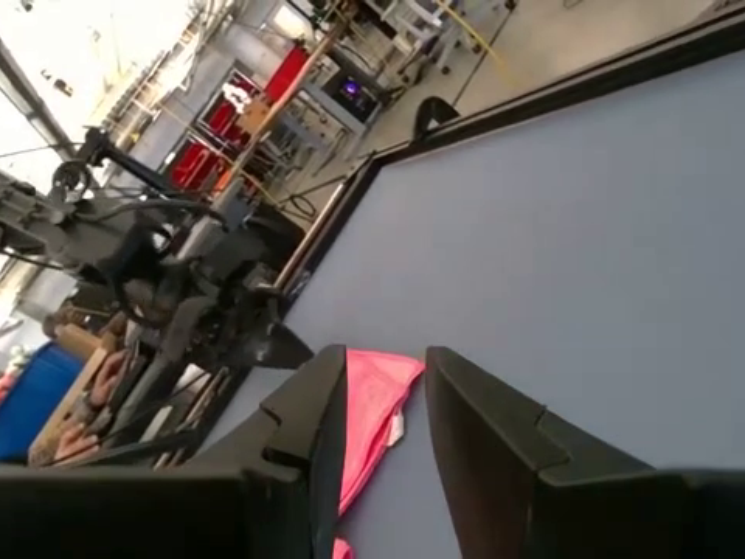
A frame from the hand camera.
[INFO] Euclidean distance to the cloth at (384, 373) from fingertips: 300mm.
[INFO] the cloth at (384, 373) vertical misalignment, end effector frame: Down 153mm.
